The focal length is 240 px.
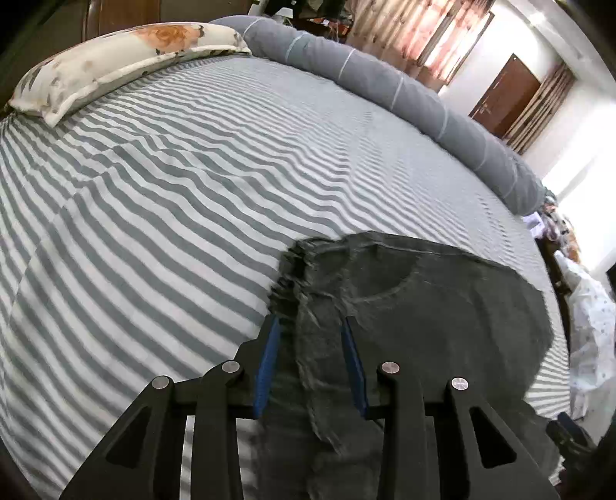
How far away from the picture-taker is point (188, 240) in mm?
154

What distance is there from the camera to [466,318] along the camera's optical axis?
217 millimetres

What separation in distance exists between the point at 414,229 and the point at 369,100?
580 millimetres

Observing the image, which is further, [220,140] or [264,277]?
[220,140]

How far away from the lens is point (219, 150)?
214mm

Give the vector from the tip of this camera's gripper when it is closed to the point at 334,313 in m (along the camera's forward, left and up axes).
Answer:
(0.026, -0.018, -0.001)

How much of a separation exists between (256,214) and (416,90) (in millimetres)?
776

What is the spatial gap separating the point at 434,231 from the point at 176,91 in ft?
1.47

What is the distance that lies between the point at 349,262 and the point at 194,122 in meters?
0.25

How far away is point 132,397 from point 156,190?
0.514ft

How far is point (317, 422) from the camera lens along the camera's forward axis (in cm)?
11.7

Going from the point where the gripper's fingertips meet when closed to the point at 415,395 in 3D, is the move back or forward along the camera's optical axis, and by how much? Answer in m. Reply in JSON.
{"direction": "back", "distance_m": 0.073}

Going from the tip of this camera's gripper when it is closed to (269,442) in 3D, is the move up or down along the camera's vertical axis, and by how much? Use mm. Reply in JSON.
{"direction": "down", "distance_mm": 69}

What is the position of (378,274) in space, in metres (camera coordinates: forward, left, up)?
(0.195, -0.059, -0.012)

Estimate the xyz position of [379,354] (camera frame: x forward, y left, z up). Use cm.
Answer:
(8.1, -2.6, -3.5)

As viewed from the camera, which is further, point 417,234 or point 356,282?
point 417,234

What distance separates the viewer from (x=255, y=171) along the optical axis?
0.711 feet

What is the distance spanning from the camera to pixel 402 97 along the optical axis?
587 mm

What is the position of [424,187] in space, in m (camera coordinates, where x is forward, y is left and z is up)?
(0.359, -0.198, 0.124)

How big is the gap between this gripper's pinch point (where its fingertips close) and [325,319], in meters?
0.02

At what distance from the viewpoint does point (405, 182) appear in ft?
1.10

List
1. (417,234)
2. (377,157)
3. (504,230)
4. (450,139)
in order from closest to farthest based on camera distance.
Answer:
(417,234) → (377,157) → (504,230) → (450,139)

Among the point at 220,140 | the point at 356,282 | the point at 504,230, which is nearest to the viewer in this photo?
the point at 356,282

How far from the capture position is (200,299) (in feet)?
0.45

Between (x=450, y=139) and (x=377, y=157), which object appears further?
(x=450, y=139)

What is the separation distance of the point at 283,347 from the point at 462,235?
344mm

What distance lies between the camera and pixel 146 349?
4.23 inches
